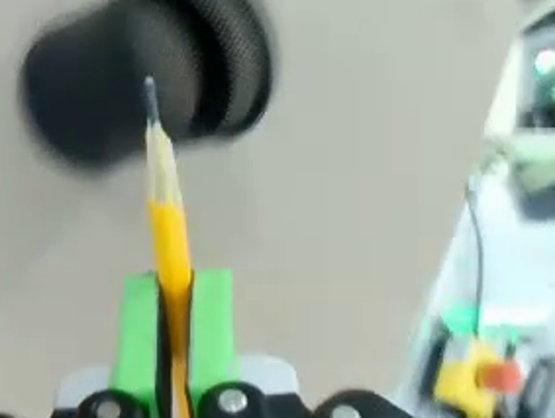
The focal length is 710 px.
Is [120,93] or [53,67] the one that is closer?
[120,93]

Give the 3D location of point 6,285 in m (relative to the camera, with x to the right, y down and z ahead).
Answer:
(-0.128, 0.039, 0.321)

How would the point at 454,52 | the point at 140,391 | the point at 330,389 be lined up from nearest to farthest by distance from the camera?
the point at 140,391 → the point at 330,389 → the point at 454,52

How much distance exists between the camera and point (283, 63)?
0.476 meters

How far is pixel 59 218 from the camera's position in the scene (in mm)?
345

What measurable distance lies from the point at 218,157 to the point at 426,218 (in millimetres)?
231

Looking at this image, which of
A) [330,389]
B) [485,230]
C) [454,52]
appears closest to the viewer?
[330,389]

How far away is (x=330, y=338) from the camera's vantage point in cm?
48.5

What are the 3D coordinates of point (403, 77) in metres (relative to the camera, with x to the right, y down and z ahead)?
(0.107, -0.108, 0.585)

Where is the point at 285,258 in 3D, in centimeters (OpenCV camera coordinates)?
(0.6, 3.2, 46.2)

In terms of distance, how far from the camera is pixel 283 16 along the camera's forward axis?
481 millimetres

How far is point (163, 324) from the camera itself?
0.141 m

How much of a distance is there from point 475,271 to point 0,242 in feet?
2.265

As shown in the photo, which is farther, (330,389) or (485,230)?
(485,230)

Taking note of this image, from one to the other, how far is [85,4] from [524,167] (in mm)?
852

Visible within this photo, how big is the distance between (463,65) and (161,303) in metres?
0.584

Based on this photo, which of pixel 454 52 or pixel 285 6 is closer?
pixel 285 6

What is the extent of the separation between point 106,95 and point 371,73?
1.005 ft

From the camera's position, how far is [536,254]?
2.731ft

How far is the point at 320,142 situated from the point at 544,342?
0.556 m

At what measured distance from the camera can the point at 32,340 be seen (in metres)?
0.328

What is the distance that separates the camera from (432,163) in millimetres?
605

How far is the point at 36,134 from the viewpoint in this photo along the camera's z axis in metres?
0.337
